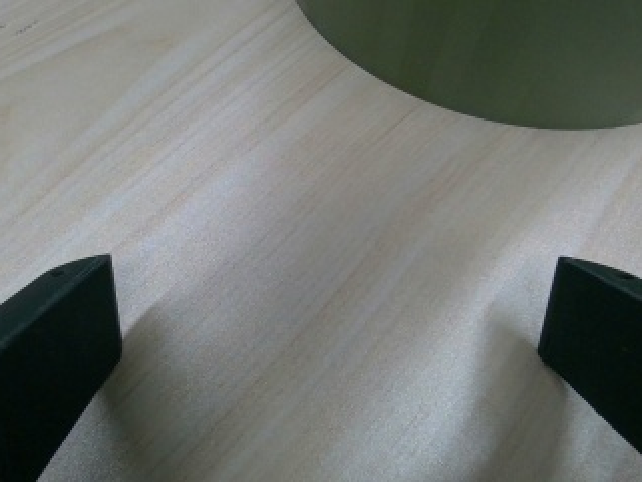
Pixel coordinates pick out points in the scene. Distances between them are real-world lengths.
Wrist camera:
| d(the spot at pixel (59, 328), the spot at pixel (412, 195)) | 8.7 centimetres. |
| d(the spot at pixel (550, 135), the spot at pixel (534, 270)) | 4.4 centimetres. |
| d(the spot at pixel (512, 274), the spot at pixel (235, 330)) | 6.7 centimetres. |
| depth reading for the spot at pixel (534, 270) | 10.9 centimetres. |
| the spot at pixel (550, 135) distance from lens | 12.8 centimetres. |
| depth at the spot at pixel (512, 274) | 10.8 centimetres. |
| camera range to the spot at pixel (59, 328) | 6.2 centimetres. |
